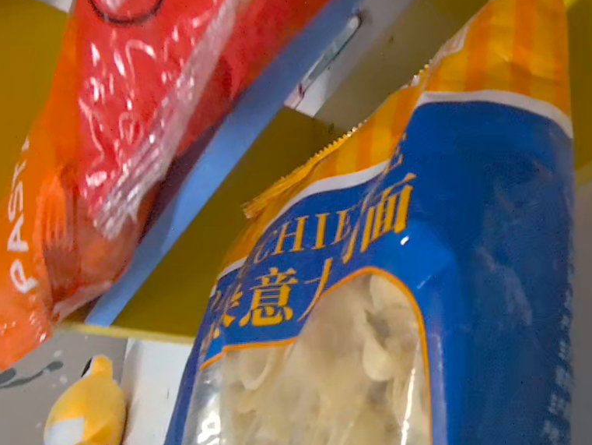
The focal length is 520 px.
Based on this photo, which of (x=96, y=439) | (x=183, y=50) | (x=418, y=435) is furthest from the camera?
(x=96, y=439)

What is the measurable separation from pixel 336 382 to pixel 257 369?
0.036 meters

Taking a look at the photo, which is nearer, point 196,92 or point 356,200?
point 196,92

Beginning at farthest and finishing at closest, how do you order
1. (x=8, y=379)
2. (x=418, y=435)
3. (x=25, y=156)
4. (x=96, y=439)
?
1. (x=8, y=379)
2. (x=96, y=439)
3. (x=25, y=156)
4. (x=418, y=435)

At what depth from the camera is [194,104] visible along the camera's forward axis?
0.142 m

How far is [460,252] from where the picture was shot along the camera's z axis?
0.104 meters

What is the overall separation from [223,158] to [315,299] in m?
0.076

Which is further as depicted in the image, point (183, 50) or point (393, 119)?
point (393, 119)

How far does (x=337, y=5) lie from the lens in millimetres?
143

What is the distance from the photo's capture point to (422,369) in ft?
0.365

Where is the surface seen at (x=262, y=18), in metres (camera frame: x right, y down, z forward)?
(-0.007, -0.044, 0.127)

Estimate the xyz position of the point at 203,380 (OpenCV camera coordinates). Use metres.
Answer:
(-0.025, 0.045, 0.182)

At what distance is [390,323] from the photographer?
12.1 cm

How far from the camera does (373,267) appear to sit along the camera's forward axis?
125mm

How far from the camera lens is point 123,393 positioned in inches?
32.62

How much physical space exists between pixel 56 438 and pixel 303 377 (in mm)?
719

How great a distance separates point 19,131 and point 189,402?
9.15 inches

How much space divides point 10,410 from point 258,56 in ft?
2.928

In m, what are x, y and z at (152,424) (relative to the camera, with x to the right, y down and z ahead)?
(-0.151, 0.217, 0.706)

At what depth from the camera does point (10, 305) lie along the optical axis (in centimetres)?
28.2

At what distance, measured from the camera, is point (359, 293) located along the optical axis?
13.0 cm

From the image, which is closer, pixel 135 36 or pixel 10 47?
pixel 135 36

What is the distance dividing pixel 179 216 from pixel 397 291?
0.460 ft
